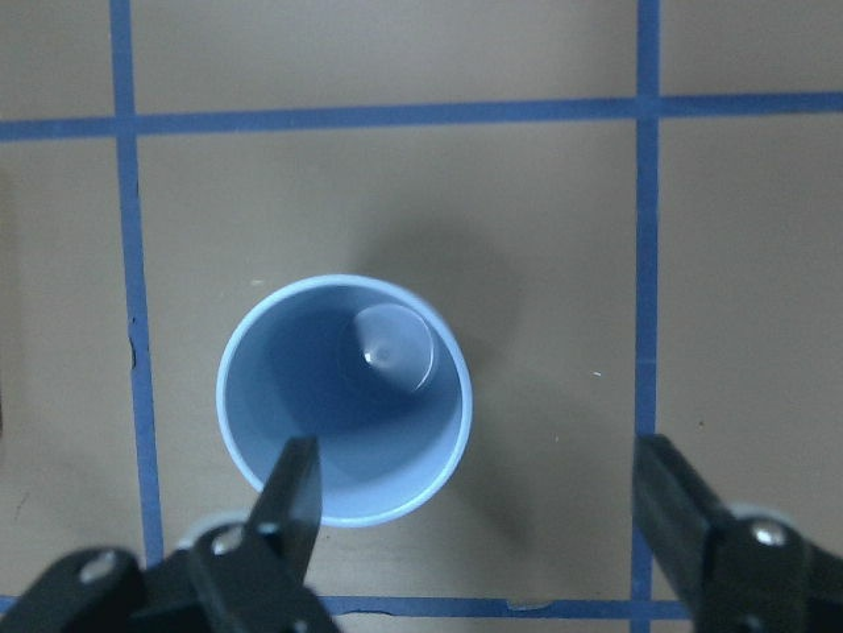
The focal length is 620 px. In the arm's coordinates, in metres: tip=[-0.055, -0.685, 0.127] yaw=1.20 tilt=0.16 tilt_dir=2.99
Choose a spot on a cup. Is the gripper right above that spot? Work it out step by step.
Cup: pixel (344, 359)
Going straight down, the gripper lands at: (473, 384)
Error right in the image ≈ -0.061 m
Error up in the image ≈ 0.013 m
Image right, in the arm's axes = (cos(yaw), sin(yaw)) = (cos(1.20), sin(1.20)) = (0.362, 0.932)
Image up, in the arm's axes = (-sin(yaw), cos(yaw)) = (-0.932, 0.362)
Move = error right · image right + error up · image up = -0.061 · (0.362, 0.932) + 0.013 · (-0.932, 0.362) = (-0.034, -0.052) m
Goal = tip + move = (-0.055, -0.685) + (-0.034, -0.052) = (-0.089, -0.737) m
Length of the move = √((-0.034)² + (-0.052)²) = 0.062 m
Lined up (within 0.02 m)? 0.062 ≥ 0.02, so no
